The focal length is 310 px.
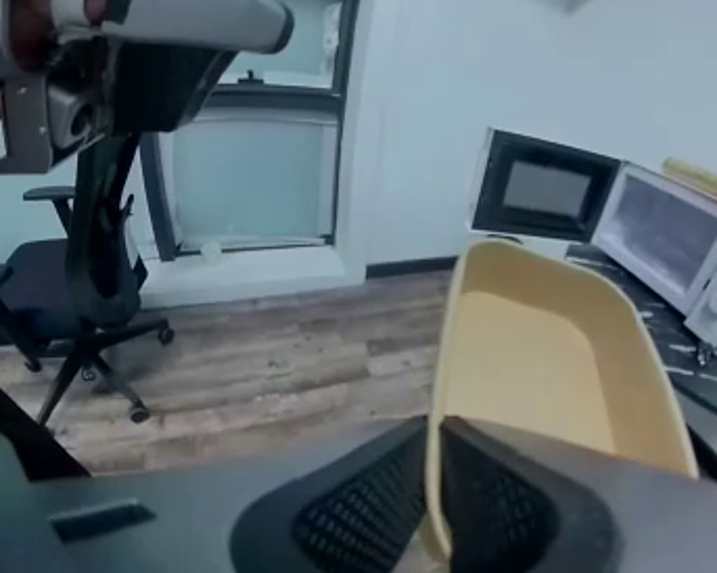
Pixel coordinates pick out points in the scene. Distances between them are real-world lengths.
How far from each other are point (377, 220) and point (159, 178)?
3.484ft

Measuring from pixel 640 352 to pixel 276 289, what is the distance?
1553mm

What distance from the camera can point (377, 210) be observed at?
1512mm

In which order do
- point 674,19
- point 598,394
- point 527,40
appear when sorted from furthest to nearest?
point 527,40 > point 674,19 > point 598,394

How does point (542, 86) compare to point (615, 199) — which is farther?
point (542, 86)

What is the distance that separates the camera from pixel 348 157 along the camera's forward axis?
138.5 centimetres

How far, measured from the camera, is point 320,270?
5.401 feet

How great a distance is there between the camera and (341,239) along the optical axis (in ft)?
5.411

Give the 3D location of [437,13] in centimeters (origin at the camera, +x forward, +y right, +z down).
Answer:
(101.0, 26.9, -113.2)

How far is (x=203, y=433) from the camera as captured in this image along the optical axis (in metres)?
0.996

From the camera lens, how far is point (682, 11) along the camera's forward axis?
0.520 meters

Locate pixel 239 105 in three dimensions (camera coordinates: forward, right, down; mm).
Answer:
(1329, -579, -804)

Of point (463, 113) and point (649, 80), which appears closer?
point (649, 80)

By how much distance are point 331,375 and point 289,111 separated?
1189 millimetres

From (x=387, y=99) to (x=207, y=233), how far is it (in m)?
1.140

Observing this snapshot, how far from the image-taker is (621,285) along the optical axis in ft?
1.785

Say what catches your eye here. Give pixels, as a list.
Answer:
- container [554, 337]

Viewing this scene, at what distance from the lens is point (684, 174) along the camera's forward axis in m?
0.400
